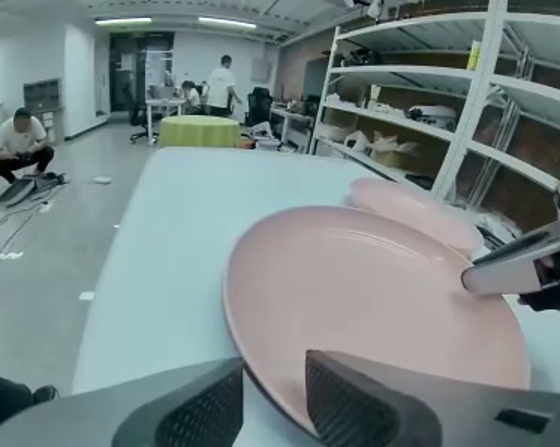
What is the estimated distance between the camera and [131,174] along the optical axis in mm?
2450

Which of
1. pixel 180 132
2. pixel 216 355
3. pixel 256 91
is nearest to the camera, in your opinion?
pixel 216 355

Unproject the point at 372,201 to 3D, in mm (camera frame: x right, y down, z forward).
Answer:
(186, -47, 441)

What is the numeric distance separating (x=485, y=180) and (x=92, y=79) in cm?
746.3

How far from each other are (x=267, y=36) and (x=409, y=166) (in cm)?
563.8

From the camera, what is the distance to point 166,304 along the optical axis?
0.540ft

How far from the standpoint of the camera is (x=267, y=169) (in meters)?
0.505

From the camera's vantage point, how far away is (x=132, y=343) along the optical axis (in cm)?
12.9

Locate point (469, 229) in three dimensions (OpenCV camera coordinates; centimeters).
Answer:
(35.8, 0.5, 35.6)

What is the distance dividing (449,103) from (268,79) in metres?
5.652

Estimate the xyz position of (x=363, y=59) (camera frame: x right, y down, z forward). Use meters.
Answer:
(0.877, -1.767, 2.070)

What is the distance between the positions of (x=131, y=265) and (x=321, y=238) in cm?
20.3

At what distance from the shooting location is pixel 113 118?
5.581 metres

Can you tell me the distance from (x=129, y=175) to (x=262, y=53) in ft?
17.777

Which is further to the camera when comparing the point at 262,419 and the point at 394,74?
the point at 394,74

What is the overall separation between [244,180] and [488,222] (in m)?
1.383

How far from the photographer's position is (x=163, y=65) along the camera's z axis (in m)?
5.295

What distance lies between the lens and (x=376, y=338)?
0.161 meters

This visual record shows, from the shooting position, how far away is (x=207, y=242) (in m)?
0.242

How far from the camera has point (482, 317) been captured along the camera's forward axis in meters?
0.161

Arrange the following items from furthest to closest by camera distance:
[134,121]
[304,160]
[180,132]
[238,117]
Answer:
[238,117], [134,121], [180,132], [304,160]

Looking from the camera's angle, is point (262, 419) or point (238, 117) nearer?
point (262, 419)

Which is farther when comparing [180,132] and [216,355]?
[180,132]
